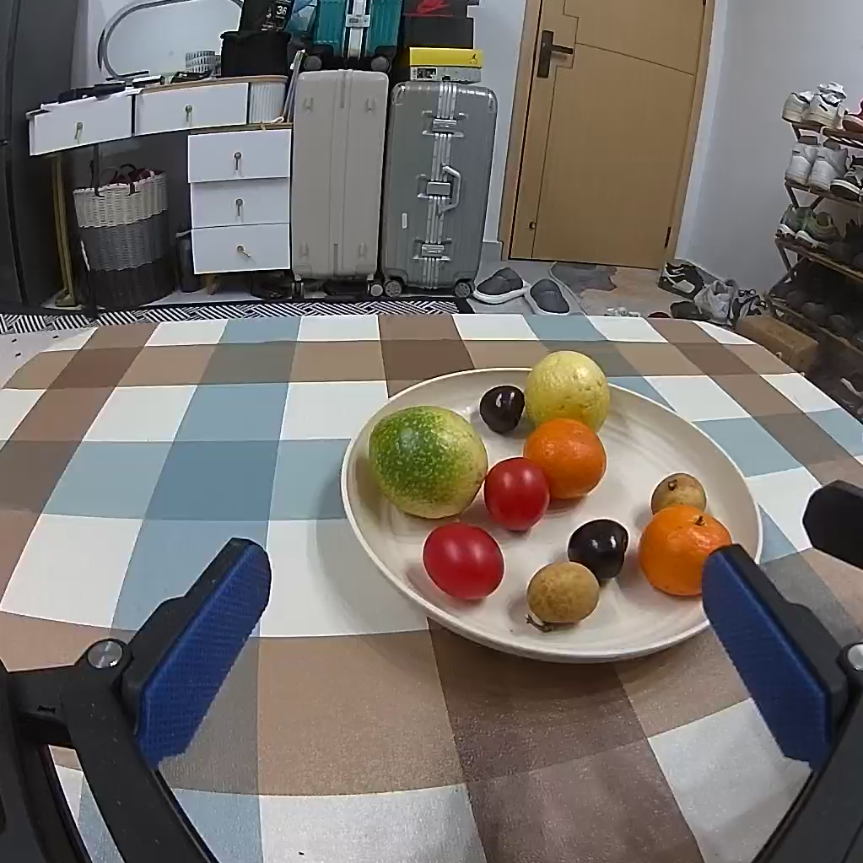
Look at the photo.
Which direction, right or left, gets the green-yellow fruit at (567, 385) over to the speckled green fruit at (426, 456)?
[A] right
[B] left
B
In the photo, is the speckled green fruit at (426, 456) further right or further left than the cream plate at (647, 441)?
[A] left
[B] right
A
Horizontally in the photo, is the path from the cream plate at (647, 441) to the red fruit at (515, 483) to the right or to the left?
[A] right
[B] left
B
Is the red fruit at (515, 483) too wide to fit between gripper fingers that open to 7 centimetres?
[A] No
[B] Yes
A
